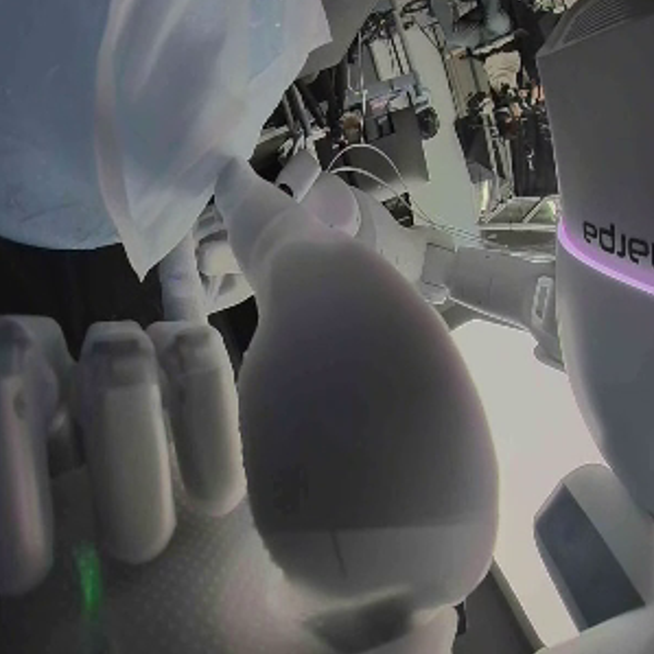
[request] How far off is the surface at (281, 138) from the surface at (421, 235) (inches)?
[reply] Looks like 49.5 in.
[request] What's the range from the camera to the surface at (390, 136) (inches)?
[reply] About 53.1 in.
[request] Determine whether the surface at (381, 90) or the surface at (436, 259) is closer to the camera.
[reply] Pretty sure it's the surface at (436, 259).
